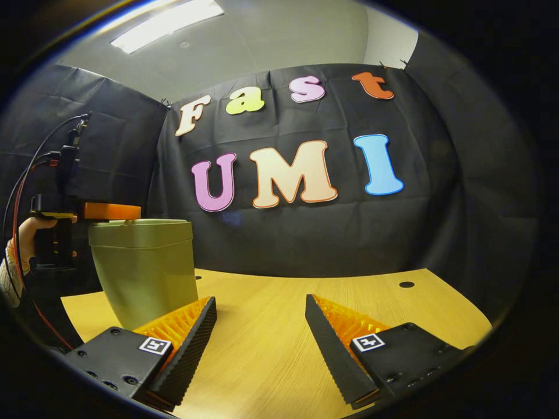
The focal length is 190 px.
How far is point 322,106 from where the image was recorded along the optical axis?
77.6 cm

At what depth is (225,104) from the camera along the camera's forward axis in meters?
0.991

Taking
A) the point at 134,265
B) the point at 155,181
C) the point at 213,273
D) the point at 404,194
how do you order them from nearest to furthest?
1. the point at 134,265
2. the point at 404,194
3. the point at 213,273
4. the point at 155,181

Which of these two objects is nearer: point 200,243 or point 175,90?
point 200,243

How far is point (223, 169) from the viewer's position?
92.9 cm

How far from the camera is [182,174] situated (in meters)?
1.038

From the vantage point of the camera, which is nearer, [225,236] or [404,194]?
[404,194]

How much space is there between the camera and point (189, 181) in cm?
102.1

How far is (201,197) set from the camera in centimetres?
97.3

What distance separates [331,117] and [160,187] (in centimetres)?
116.8

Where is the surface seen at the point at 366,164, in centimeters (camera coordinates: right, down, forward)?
(37.0, -21.6, 69.6)

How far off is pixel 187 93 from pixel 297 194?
1.485 meters

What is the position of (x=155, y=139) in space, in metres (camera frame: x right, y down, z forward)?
(-0.949, -0.634, 1.100)

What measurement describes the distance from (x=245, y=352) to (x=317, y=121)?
3.225 feet

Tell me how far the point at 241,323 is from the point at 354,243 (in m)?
0.550

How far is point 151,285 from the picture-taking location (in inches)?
9.36

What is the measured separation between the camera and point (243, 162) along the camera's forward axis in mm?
895

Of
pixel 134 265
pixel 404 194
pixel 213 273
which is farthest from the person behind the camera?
pixel 213 273

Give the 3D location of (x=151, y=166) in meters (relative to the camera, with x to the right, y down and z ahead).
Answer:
(-0.936, -0.379, 1.093)

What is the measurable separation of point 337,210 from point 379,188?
20.9cm

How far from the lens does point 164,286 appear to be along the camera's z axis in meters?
0.257

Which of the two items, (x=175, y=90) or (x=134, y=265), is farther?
(x=175, y=90)

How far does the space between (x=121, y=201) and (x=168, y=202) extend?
0.332m
